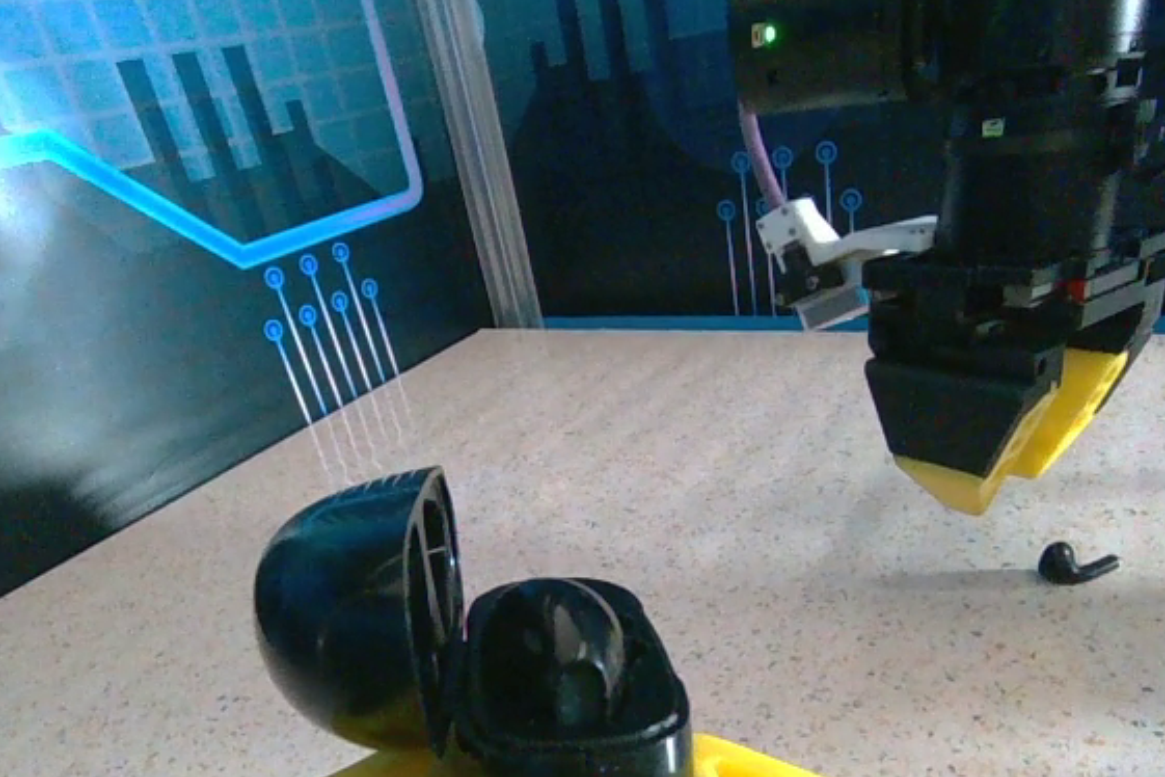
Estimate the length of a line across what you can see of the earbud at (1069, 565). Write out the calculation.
Actual size ≈ 2.5 cm
Opposite edges: (1041, 558), (1101, 574)
Apparent size = √((1101 - 1041)² + (574 - 558)²) = 62 px
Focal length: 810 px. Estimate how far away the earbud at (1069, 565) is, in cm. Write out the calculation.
Depth = focal length × actual size / apparent size = 810 × 2.5 / 62 = 32.7 cm
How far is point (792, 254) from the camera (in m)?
0.340
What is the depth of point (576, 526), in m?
0.455
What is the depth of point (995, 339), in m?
0.273
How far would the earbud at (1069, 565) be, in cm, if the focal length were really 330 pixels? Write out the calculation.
Depth = focal length × actual size / apparent size = 330 × 2.5 / 62 = 13.3 cm
